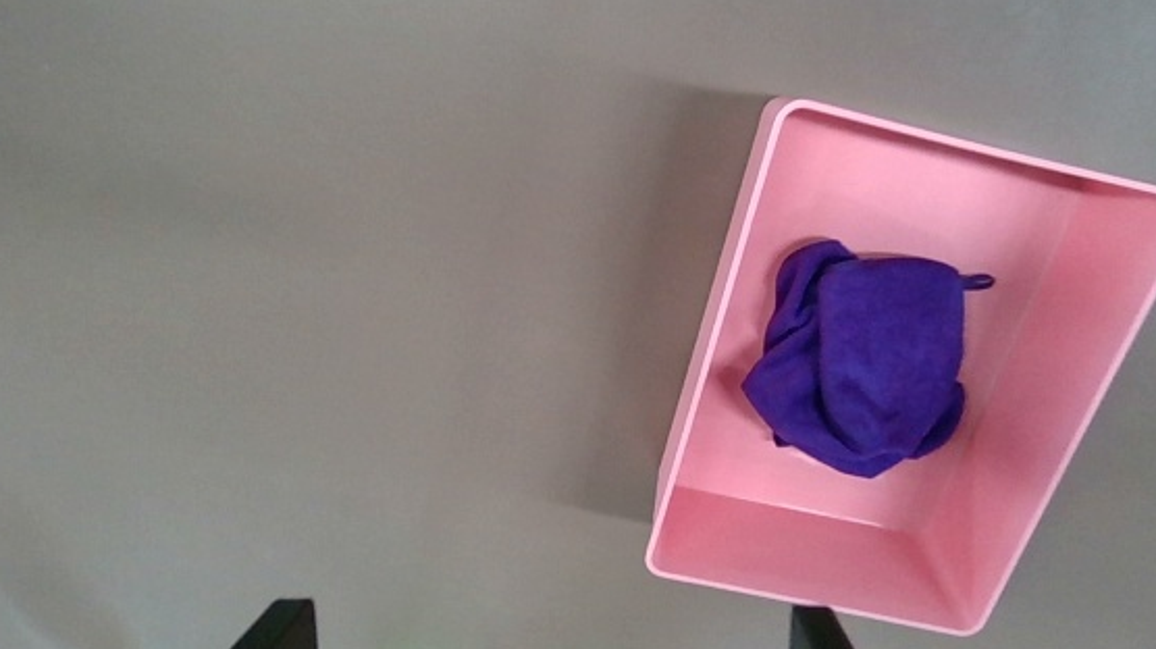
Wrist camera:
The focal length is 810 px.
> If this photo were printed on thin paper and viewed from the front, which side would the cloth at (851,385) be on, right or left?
right
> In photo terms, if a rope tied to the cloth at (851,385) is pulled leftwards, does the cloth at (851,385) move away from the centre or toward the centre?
toward the centre
